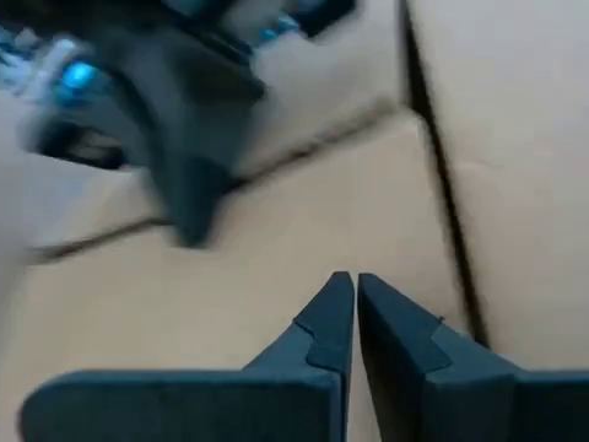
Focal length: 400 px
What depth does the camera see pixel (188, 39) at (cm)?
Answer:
Around 16.7 cm.
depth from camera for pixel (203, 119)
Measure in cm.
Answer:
Around 17.7 cm.
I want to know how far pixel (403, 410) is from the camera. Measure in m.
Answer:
Around 0.066 m.
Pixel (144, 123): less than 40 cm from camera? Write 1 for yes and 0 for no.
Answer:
1
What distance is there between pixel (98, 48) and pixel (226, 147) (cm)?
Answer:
Around 6.8 cm.
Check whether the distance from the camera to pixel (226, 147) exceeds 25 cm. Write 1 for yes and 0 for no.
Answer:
0
